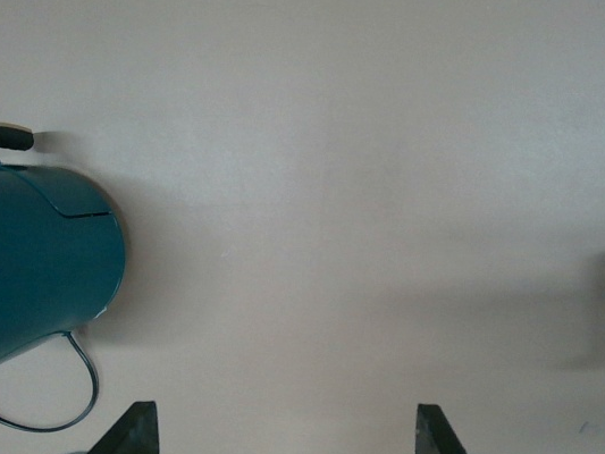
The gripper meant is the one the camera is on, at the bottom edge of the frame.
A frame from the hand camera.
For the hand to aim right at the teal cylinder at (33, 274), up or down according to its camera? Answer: up
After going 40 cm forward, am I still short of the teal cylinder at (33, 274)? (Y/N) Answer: N
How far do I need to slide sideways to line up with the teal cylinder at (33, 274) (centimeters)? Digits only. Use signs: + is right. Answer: -25.7
